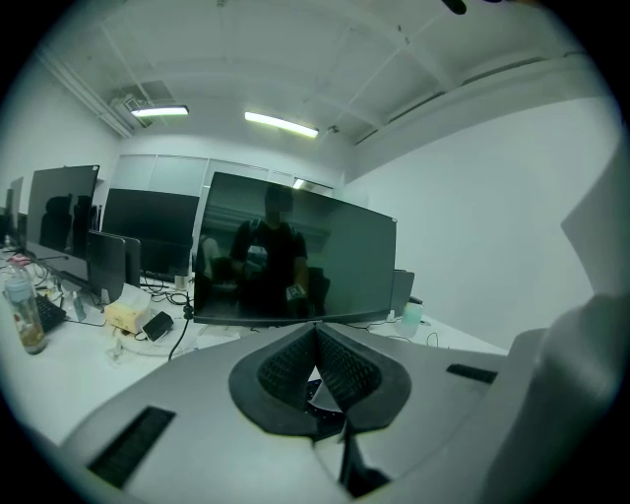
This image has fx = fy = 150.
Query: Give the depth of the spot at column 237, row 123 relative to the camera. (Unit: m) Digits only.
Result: 2.26
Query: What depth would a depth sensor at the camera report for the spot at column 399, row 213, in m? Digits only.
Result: 1.85
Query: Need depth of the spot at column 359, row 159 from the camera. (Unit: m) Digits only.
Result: 2.94
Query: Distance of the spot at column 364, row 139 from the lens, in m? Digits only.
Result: 2.81
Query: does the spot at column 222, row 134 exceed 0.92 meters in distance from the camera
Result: Yes
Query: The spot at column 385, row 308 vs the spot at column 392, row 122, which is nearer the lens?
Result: spot at column 385, row 308
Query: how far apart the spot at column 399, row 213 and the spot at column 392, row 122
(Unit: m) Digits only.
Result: 1.79
